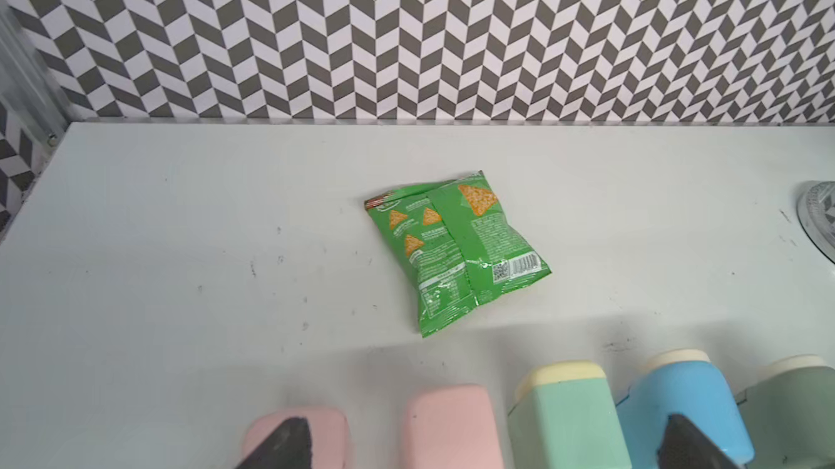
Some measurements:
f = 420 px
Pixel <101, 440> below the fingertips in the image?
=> yes
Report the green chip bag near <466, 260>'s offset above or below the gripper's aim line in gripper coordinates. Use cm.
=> down: 13.1 centimeters
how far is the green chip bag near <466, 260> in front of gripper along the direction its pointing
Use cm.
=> 23.7 centimeters
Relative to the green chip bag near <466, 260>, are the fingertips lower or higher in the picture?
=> lower
